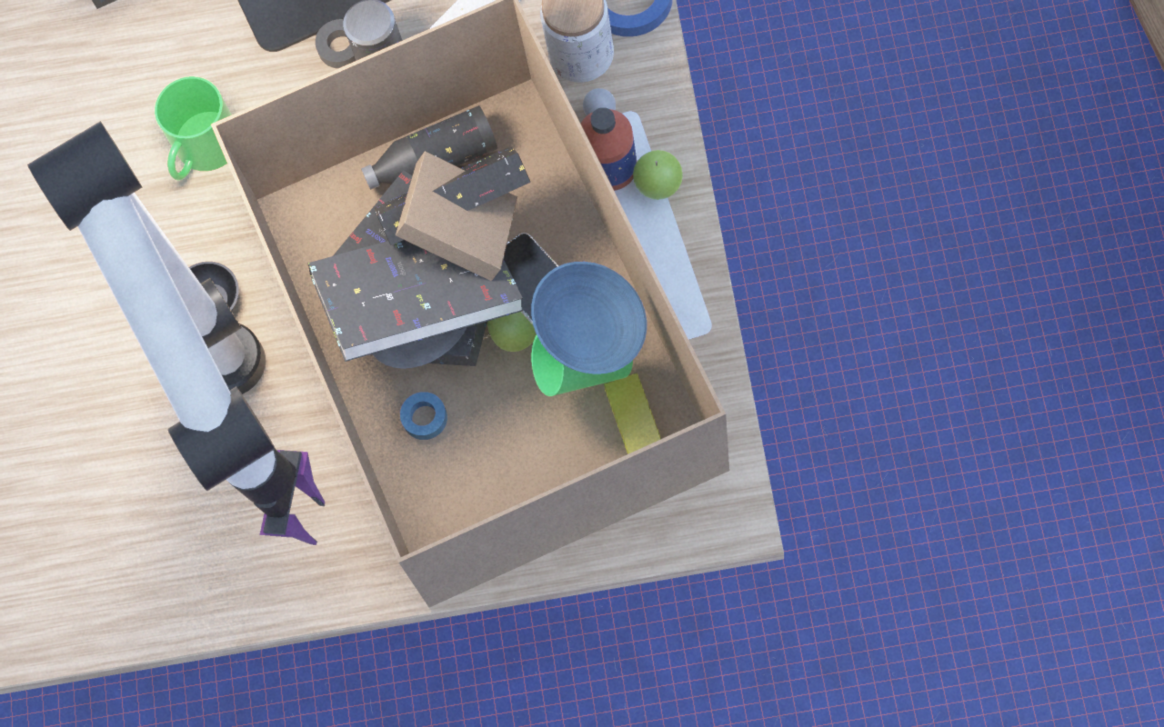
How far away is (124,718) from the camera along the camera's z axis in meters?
3.359

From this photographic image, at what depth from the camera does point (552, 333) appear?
2476mm

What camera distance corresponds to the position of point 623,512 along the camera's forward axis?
2.521 meters

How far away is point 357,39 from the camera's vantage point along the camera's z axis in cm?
266.0

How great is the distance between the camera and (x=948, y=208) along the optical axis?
3535mm

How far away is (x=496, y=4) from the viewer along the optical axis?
2.553 metres

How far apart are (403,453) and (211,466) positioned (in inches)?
24.66

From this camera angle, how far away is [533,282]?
2587mm

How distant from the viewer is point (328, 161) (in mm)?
2719

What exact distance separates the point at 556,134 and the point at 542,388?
0.383 m

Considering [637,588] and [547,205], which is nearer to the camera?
[547,205]

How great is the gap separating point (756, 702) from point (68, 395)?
121.5 cm

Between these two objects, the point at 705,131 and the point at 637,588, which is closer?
the point at 637,588

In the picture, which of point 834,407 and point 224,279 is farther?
point 834,407

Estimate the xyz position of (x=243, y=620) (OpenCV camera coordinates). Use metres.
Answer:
(-0.410, 0.311, 2.542)

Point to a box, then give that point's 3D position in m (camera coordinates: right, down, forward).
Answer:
(454,224), at (-0.152, -0.167, 2.503)

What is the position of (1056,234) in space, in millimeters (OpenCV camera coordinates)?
(792, -216, 3503)

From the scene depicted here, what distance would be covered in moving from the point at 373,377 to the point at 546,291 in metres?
0.286
